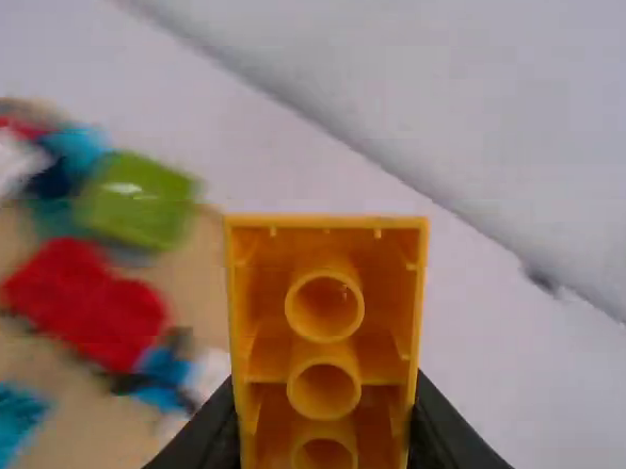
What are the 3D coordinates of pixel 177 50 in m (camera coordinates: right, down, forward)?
(-0.143, -0.194, 0.441)

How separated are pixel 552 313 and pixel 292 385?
0.56 m

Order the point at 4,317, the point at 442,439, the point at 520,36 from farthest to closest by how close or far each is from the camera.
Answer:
1. the point at 520,36
2. the point at 4,317
3. the point at 442,439

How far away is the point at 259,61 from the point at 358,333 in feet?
1.47

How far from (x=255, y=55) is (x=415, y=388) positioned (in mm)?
460

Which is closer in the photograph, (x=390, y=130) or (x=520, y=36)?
(x=520, y=36)

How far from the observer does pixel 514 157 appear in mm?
471

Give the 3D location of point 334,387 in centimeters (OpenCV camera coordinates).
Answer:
(0.4, 2.8, 7.7)

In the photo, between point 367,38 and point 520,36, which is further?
point 367,38

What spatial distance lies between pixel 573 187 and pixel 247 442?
0.52 metres

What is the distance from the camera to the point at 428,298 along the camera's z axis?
440 mm

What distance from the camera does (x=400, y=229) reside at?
78mm

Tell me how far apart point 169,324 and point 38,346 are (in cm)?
7.7

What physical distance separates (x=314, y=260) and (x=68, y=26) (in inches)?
17.20

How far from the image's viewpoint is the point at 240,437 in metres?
0.07

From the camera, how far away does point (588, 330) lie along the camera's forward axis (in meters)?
0.55

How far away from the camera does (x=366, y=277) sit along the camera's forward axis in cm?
8.2

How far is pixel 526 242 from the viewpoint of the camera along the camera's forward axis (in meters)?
0.56

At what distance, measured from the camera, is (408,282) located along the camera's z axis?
75mm

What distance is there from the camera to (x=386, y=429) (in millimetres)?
80

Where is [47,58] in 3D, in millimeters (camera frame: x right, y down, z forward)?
(-230, -153, 364)

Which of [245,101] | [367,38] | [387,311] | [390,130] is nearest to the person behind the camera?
[387,311]
